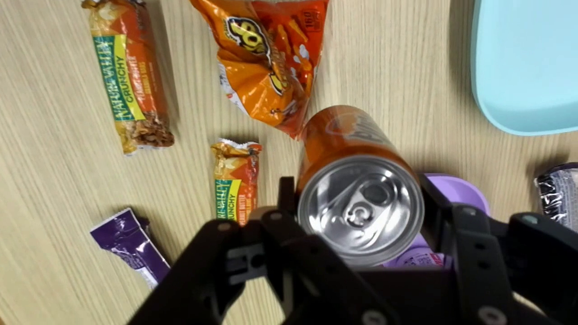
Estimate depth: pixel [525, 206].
14.5 in
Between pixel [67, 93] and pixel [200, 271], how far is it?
10.6 in
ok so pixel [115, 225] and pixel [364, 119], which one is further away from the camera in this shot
pixel [115, 225]
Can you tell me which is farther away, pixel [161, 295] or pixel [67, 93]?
pixel [67, 93]
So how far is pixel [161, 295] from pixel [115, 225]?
10.7 in
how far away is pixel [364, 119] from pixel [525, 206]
11.5 in
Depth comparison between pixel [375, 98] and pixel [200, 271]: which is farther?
pixel [375, 98]
